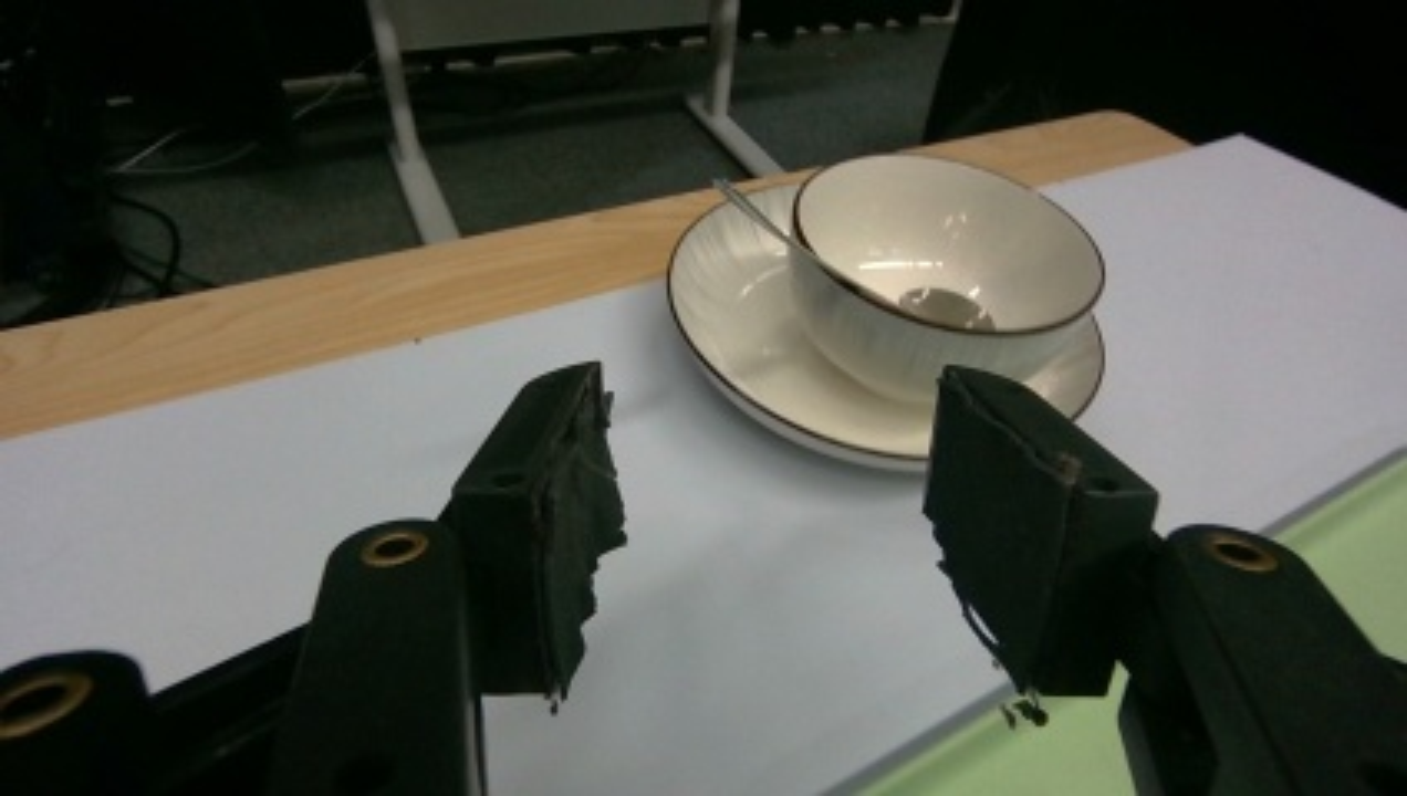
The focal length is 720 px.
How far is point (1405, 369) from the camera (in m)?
0.350
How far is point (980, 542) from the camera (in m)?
0.090
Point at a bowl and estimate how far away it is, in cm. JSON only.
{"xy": [954, 280], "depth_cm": 30.8}
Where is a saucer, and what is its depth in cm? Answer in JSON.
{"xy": [764, 366], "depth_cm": 30.2}
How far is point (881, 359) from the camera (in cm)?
25.0
